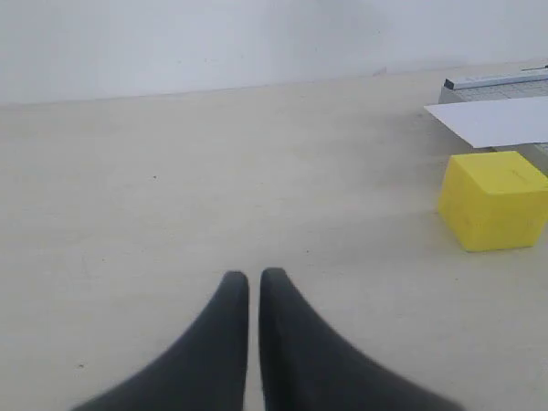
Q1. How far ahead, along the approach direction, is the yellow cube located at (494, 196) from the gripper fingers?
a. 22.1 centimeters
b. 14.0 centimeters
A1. a

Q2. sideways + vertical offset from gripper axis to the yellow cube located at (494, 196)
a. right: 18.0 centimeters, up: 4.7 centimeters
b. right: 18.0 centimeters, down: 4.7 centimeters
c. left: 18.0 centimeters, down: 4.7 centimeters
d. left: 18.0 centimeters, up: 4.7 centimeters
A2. b

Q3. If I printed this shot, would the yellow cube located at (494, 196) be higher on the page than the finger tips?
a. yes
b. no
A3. a

